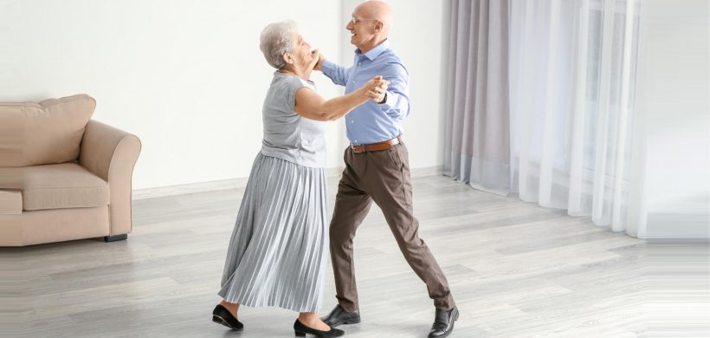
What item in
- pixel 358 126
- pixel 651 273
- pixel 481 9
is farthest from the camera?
pixel 481 9

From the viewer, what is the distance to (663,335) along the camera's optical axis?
2900mm

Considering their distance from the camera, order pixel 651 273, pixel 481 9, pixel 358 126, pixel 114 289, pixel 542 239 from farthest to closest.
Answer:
1. pixel 481 9
2. pixel 542 239
3. pixel 114 289
4. pixel 358 126
5. pixel 651 273

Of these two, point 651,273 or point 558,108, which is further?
point 558,108

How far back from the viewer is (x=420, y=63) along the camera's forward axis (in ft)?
23.7

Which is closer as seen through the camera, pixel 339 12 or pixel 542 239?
pixel 542 239

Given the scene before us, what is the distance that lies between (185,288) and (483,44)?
3.13m

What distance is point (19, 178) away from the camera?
545 cm

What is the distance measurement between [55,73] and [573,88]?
3426 mm

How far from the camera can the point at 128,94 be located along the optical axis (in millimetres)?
6492

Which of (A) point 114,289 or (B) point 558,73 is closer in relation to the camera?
(A) point 114,289

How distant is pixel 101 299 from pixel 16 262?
32.6 inches

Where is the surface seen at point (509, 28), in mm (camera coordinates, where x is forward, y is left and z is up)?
(6715, -1101, 1002)

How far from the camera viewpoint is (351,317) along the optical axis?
14.2 ft

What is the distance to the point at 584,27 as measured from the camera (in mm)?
6016

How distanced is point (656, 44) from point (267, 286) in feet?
6.27

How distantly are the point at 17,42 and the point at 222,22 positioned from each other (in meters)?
1.41

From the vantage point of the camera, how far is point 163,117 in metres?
6.64

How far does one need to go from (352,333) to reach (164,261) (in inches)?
57.6

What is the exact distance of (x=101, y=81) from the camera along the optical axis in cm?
639

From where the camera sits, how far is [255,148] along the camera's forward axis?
23.1 feet

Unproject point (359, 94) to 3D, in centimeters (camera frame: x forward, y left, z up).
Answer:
(361, -2, 29)

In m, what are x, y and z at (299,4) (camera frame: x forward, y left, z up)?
(7.02, 0.42, 1.22)
